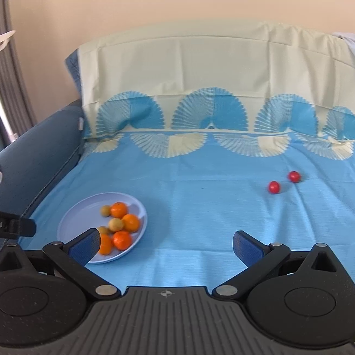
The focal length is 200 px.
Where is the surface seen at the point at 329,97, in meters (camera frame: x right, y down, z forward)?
(0.585, -0.309, 0.577)

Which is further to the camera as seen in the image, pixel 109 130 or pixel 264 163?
pixel 109 130

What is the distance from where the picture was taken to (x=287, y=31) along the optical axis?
1.688ft

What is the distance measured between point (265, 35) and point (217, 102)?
320 mm

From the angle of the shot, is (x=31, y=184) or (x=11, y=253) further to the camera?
(x=31, y=184)

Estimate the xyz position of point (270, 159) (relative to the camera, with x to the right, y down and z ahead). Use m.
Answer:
(0.269, -0.052, 0.545)

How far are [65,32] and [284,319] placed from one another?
1074 millimetres

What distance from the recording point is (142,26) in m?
0.569

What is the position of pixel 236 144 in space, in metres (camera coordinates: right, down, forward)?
(0.187, -0.104, 0.625)

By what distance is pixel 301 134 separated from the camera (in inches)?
24.45

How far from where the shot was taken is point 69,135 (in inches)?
24.34

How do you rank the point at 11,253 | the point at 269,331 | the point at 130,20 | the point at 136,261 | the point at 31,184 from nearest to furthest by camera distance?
1. the point at 269,331
2. the point at 11,253
3. the point at 136,261
4. the point at 31,184
5. the point at 130,20

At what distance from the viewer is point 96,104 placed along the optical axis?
2.167ft

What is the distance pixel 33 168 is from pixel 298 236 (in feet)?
2.100

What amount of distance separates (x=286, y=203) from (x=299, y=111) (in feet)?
1.331

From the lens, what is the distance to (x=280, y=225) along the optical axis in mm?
363

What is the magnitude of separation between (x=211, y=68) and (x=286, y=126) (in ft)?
1.090

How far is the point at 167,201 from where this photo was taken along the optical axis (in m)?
0.457

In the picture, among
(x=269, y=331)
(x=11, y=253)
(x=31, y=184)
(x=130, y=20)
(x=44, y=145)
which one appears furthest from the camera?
(x=130, y=20)

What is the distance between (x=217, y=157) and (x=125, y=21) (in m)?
0.651

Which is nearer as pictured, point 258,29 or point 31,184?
point 31,184

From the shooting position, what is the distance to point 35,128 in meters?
0.560

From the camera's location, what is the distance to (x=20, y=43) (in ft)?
2.162
